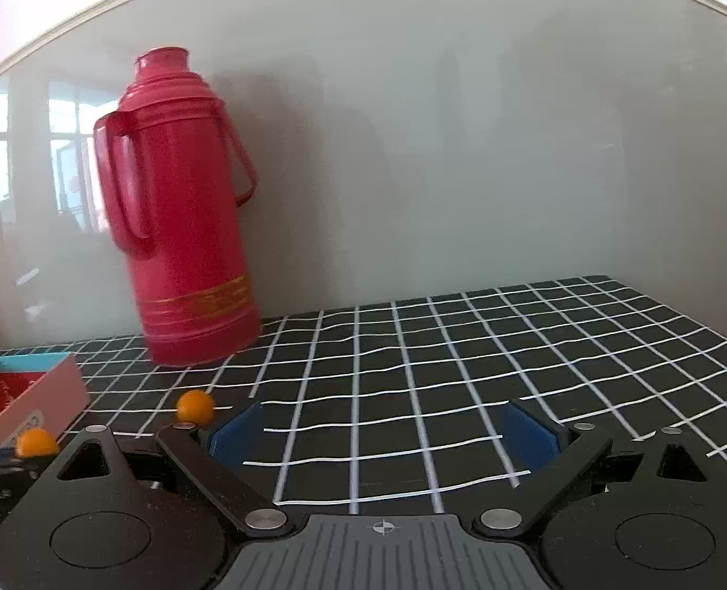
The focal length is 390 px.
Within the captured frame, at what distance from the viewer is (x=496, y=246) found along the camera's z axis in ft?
1.777

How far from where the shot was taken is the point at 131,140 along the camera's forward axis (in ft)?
1.107

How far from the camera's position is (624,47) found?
0.455m

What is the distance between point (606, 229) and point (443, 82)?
0.330 metres

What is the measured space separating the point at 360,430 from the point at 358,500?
0.072m

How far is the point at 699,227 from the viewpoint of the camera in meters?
0.534

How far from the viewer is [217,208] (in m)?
0.413

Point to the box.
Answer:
(25, 403)

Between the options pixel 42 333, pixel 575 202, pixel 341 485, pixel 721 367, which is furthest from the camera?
pixel 42 333

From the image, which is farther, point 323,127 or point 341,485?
point 323,127

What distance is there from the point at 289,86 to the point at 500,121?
11.44 inches

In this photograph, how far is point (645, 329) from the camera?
1.154 ft

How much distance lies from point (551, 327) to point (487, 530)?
392 millimetres

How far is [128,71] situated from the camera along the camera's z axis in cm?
46.4

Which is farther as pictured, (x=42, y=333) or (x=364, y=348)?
(x=42, y=333)

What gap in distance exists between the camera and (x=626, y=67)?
1.526 feet

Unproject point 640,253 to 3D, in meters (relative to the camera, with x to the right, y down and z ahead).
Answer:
(0.453, -0.073, 0.544)

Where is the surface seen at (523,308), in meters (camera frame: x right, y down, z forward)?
(0.192, 0.016, 0.456)
